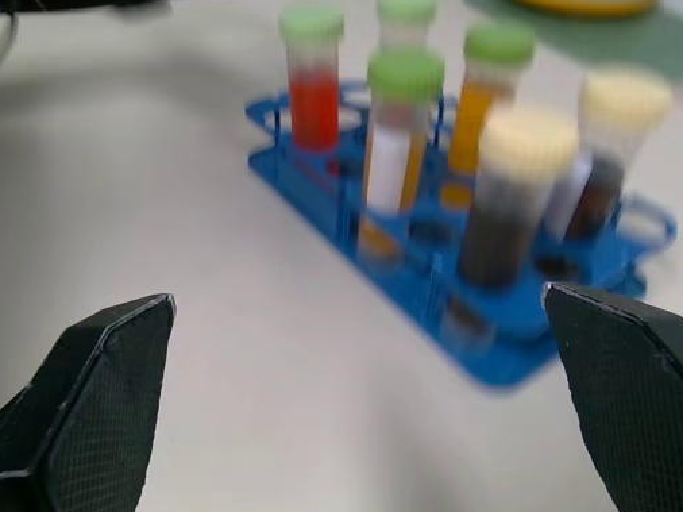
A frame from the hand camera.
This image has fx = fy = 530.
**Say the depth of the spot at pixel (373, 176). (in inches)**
approx. 10.7 inches

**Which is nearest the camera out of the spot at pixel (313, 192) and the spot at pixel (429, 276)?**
the spot at pixel (429, 276)

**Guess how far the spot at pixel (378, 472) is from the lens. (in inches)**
approx. 8.4 inches

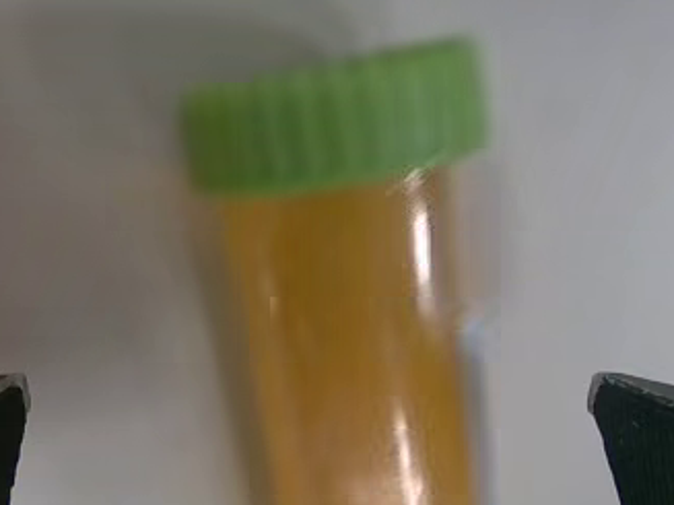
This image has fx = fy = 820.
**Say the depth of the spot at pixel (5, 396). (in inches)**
approx. 3.4 inches

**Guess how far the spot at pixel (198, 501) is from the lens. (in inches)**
approx. 4.6 inches

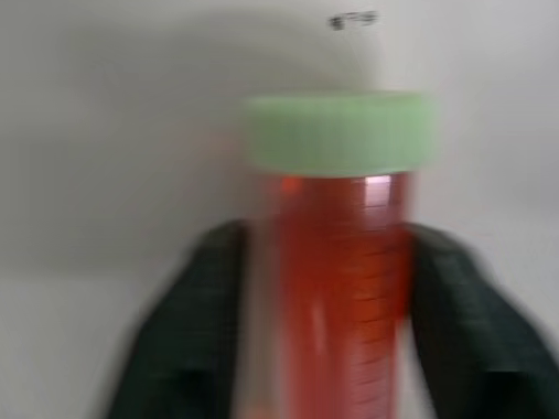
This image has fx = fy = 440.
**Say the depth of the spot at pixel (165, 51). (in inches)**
approx. 3.6 inches

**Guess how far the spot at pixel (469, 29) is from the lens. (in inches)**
approx. 3.7 inches

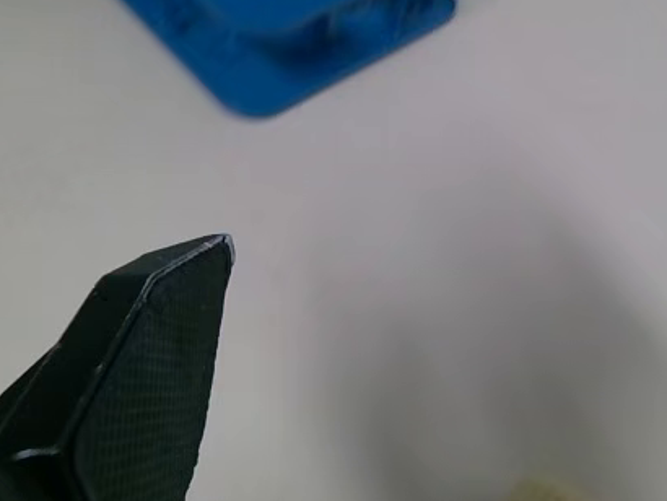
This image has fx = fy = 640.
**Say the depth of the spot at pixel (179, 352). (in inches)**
approx. 3.3 inches

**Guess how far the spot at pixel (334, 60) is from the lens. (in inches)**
approx. 10.1 inches

